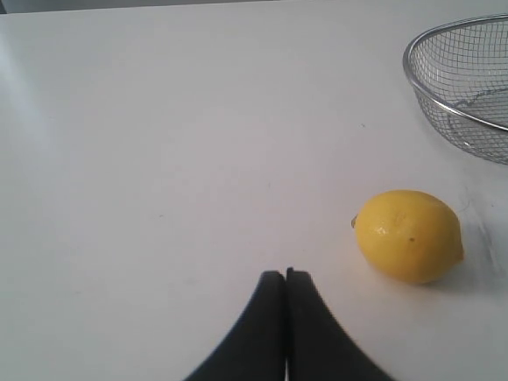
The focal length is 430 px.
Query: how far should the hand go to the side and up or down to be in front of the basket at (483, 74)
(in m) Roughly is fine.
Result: 0.21 m to the right / 0.02 m up.
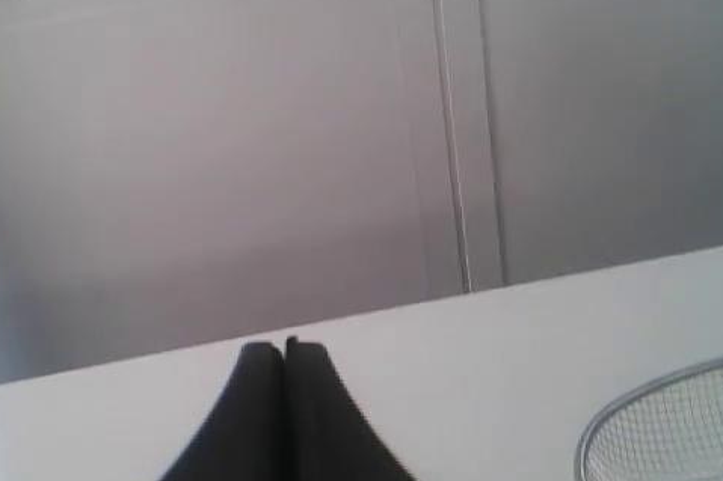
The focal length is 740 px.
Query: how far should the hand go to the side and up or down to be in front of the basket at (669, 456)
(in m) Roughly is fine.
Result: 0.25 m to the right / 0.25 m down.
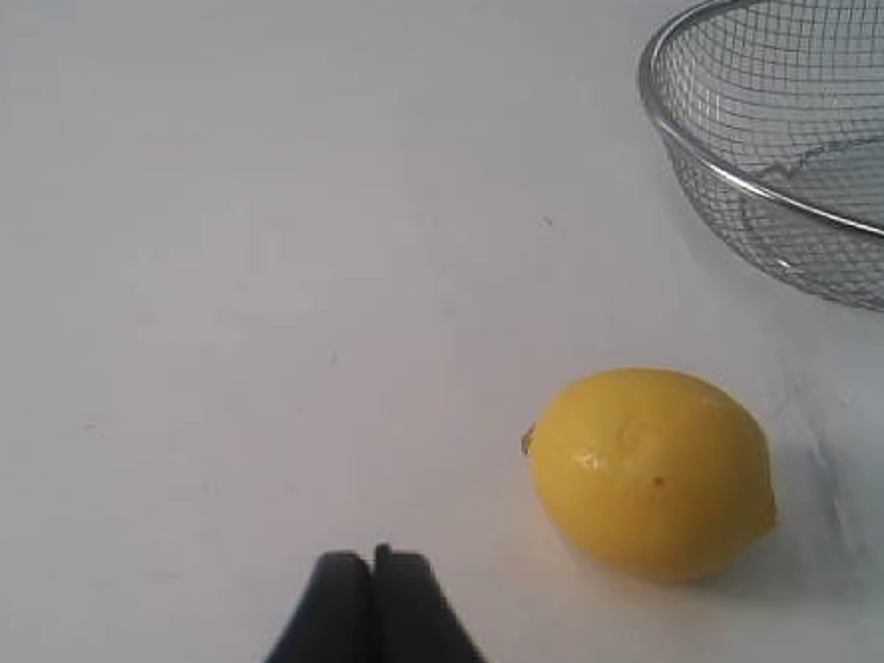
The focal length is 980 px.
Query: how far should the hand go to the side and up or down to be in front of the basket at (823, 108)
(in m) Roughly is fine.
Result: 0.21 m to the right / 0.02 m up.
